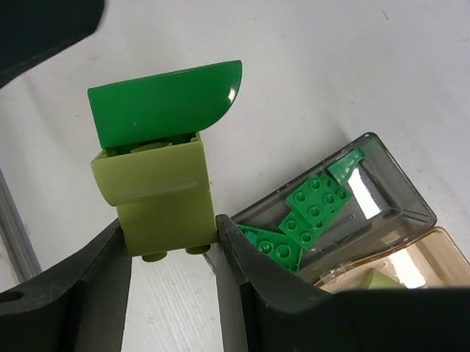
(1) For a two-finger grasp, how wide is the dark green curved brick at (162, 107)? Give it in cm.
Solution: About 2.0 cm, judging by the image.
(2) From the image, estimate how long the dark green curved brick at (162, 107) really is. Give it in cm.
Solution: I'd say 4.6 cm.
(3) Taking depth into account, what's the distance between the pale yellow-green plastic brick at (162, 201) and the smoky grey translucent box at (406, 182)? Give it in cm.
Solution: Estimated: 21.7 cm.
(4) Quick one: depth of the smoky grey translucent box? Give it in cm.
Solution: Maybe 26.7 cm.
